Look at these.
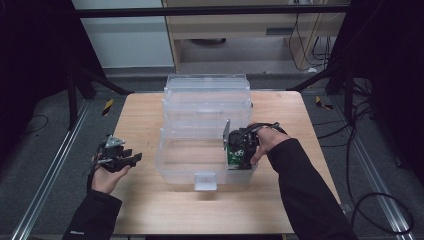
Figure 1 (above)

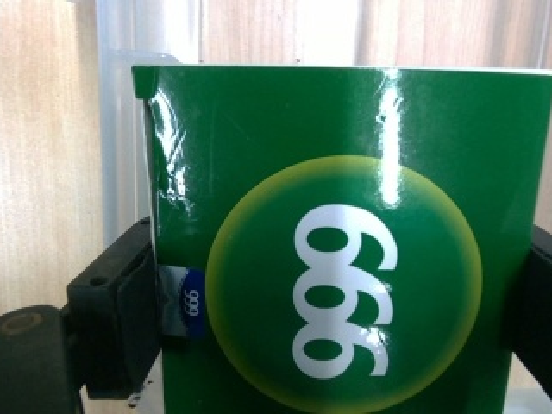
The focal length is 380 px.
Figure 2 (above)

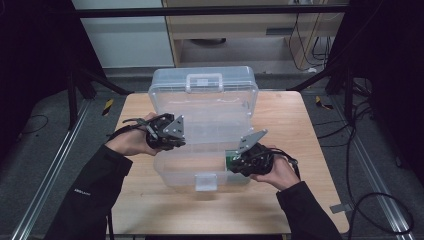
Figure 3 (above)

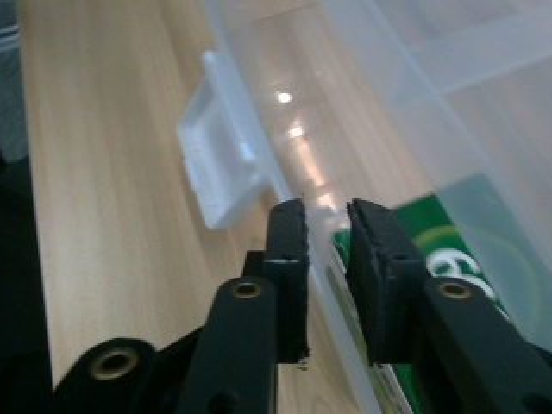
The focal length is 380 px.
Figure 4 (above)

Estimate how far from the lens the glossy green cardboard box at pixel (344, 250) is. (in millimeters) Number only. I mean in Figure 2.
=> 71
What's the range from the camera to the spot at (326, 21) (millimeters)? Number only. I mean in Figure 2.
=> 179
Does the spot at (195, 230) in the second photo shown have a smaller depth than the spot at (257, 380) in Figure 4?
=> no
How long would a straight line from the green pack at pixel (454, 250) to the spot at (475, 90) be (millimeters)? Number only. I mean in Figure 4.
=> 189
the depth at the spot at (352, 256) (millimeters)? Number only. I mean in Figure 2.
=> 71
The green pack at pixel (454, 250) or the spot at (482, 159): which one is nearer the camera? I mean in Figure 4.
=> green pack at pixel (454, 250)
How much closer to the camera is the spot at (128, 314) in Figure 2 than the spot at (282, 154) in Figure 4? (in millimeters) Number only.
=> 195
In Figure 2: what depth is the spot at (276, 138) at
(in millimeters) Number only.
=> 68
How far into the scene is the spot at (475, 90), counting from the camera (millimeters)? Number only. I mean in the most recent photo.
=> 278
